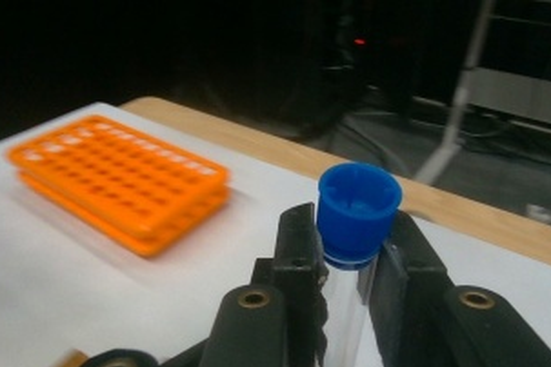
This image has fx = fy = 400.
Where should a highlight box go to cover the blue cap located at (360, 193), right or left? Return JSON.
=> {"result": "right"}
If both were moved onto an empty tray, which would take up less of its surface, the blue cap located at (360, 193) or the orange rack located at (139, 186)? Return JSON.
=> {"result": "the blue cap"}
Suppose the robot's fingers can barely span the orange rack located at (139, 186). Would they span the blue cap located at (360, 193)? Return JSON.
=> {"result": "yes"}
